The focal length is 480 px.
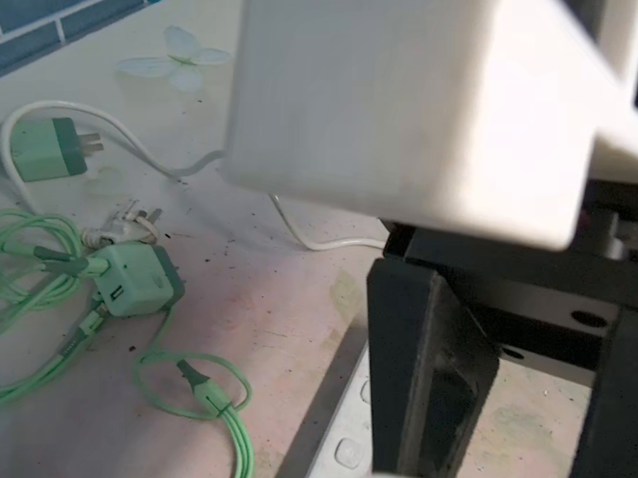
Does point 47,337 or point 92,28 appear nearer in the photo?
point 47,337

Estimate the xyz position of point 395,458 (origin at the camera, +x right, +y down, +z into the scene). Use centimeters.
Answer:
(1.9, 4.9, 10.9)

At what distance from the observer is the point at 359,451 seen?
291mm

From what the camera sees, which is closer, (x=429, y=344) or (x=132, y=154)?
(x=429, y=344)

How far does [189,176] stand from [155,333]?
154 mm

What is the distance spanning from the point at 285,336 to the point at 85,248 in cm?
16.1

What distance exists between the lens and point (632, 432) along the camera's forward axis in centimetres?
7.7

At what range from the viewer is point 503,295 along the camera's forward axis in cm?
10.7

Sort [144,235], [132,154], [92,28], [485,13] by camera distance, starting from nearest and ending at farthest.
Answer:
[485,13], [144,235], [132,154], [92,28]

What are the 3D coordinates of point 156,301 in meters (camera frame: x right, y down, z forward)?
(-0.106, 0.041, 0.347)

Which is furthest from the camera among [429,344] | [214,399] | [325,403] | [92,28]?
[92,28]

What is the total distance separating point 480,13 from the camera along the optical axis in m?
0.038

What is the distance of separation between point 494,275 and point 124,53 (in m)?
0.550

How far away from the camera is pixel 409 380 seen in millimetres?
109

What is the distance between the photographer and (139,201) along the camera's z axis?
0.438m

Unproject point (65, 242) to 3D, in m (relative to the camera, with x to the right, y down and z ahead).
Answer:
(-0.177, 0.004, 0.386)

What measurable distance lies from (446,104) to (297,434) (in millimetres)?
320

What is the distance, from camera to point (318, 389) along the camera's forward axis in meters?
0.349

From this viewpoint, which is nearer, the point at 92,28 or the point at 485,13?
the point at 485,13

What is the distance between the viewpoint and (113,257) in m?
0.340

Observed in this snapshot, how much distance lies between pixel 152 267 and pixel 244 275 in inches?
2.87

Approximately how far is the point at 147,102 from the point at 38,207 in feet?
0.504

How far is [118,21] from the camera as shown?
59.6 centimetres
